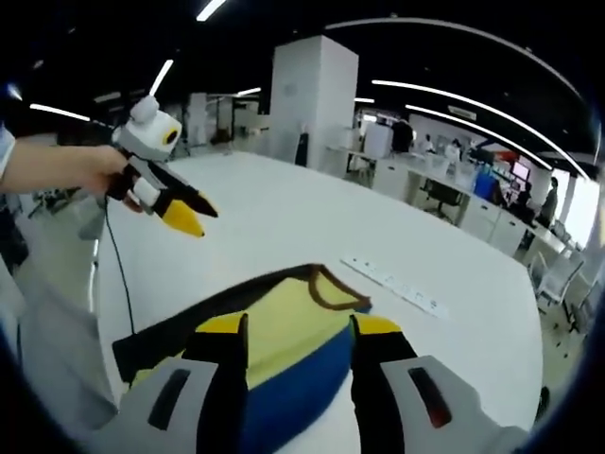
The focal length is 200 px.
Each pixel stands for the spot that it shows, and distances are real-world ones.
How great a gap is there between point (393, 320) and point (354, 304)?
0.088 meters

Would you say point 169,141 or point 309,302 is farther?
point 309,302

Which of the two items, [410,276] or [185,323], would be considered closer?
[185,323]

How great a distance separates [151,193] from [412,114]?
8.230 meters

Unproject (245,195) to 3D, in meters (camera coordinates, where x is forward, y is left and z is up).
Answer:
(0.813, 0.222, 0.137)

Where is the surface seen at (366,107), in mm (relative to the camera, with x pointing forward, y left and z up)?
(6173, -2509, 4471)

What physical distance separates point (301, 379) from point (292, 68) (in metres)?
3.537

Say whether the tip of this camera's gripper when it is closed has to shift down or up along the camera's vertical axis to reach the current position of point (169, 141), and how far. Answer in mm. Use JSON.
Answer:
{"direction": "up", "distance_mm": 174}

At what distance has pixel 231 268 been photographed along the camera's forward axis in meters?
0.433

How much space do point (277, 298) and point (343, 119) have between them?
10.810ft

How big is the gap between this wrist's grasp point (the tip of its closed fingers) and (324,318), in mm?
227

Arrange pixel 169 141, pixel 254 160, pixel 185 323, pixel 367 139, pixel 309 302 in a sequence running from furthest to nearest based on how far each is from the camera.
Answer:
pixel 367 139, pixel 254 160, pixel 309 302, pixel 185 323, pixel 169 141

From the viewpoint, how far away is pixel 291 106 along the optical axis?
2.739 m

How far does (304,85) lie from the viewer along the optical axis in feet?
8.002

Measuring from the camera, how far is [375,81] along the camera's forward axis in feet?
13.264

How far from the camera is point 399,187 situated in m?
2.101

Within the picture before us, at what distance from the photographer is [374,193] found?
97.8cm

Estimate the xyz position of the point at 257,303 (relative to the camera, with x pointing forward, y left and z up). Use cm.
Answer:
(33.8, 7.3, -13.5)

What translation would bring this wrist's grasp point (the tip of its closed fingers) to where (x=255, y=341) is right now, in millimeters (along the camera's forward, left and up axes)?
(137, 76, -117)

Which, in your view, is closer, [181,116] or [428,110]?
[181,116]

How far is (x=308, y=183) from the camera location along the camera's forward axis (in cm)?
101.3

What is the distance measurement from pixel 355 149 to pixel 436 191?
1.445 m

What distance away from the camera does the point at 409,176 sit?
2077mm

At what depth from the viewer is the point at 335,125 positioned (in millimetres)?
2847

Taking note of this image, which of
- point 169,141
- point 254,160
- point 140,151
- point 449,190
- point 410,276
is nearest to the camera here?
point 140,151

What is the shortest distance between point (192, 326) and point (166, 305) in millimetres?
84

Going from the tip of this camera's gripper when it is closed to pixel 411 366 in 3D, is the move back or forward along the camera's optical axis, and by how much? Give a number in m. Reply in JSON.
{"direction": "back", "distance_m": 0.078}
